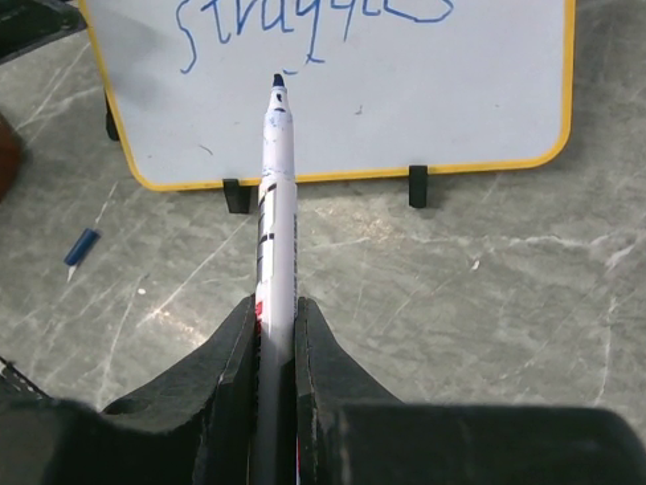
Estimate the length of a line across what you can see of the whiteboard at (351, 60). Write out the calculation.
Real size ≈ 35.3 cm
Opposite edges: (98, 60), (572, 60)
Size in the image = 572 - 98 = 474 px
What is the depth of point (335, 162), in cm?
39.7
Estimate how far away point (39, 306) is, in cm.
51.7
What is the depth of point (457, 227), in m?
0.39
